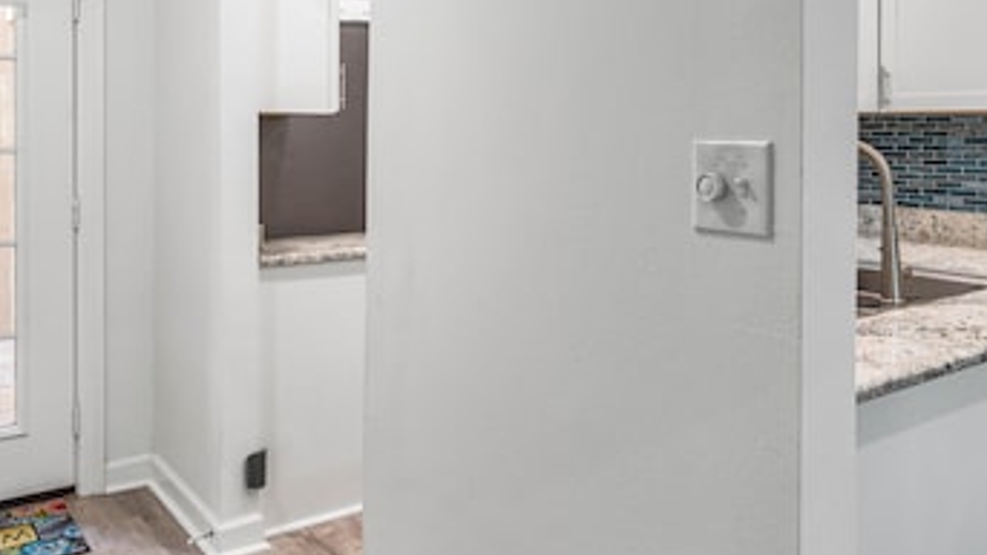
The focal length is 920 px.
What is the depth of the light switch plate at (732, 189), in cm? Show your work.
Opposite edges: (732, 140), (732, 236)
Real size ≈ 12.5 cm
Size in the image = 236 - 140 = 96 px
Distance = focal length × real size / size in the image = 920 × 12.5 / 96 = 119.8 cm
